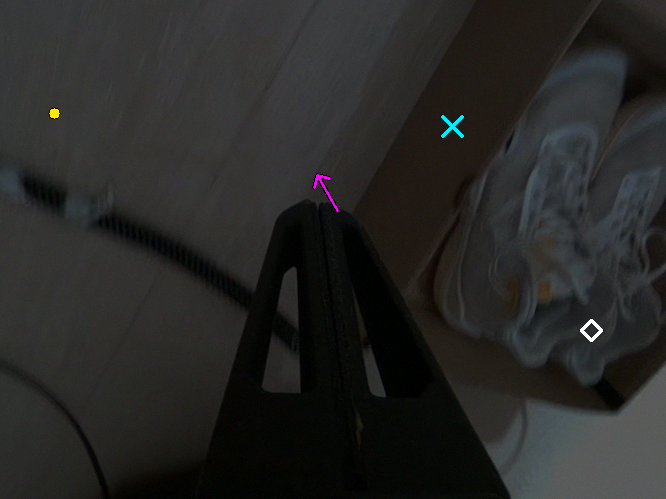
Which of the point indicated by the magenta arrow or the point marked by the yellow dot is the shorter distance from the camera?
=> The point marked by the yellow dot
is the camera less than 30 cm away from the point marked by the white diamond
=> Nope
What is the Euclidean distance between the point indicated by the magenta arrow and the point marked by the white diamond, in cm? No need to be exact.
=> 28 cm
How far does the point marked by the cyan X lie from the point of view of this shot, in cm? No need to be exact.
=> 46 cm
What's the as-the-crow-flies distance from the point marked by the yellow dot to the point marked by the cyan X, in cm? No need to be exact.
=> 31 cm
